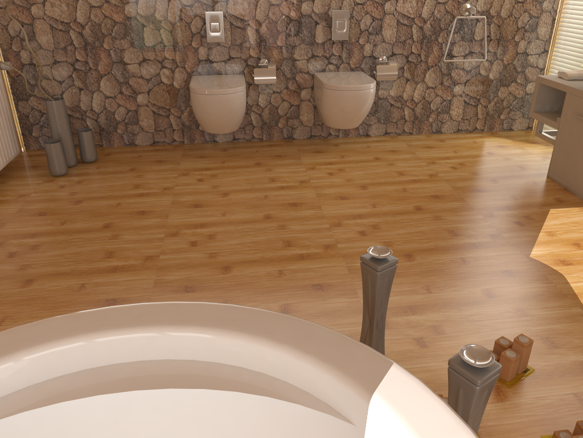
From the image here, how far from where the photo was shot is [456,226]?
2.59 meters

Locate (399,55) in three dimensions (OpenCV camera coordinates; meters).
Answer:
(0.80, -1.21, 3.73)

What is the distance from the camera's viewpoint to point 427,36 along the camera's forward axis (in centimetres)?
369

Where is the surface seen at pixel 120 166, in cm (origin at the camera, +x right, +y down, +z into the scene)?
(-116, -36, 341)

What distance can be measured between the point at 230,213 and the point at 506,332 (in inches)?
59.1

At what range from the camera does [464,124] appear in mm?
4031

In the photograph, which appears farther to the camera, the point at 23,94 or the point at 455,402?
the point at 23,94

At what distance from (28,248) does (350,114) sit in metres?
2.11

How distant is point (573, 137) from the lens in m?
2.94

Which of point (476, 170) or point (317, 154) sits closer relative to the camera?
point (476, 170)

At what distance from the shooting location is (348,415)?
0.68 m

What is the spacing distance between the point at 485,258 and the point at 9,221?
7.88 ft

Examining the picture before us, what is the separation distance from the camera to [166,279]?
84.7 inches

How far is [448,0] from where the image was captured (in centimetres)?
360

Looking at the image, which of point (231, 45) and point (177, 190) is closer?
point (177, 190)

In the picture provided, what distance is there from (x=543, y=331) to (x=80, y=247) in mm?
2026

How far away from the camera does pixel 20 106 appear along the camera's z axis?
11.7ft

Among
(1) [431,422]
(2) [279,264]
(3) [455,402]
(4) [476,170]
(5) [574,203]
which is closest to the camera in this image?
(1) [431,422]

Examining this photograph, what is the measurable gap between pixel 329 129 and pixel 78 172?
6.01ft

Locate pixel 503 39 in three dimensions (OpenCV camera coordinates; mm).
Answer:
(1579, -1341, 3769)

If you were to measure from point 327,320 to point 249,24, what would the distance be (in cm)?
240

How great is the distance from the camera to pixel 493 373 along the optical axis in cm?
101

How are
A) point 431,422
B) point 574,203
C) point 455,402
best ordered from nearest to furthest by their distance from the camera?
point 431,422
point 455,402
point 574,203
